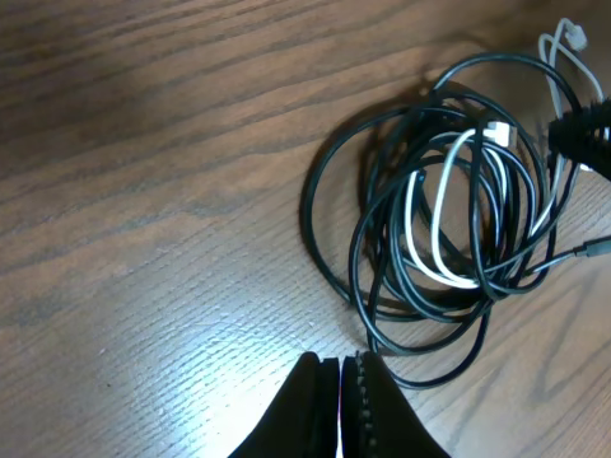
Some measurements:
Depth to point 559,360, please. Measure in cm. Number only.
29.4

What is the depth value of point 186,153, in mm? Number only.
196

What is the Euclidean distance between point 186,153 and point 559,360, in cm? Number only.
29.6

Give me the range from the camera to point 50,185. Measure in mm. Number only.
179

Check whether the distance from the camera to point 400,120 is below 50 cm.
Yes.

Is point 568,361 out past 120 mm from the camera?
Yes.

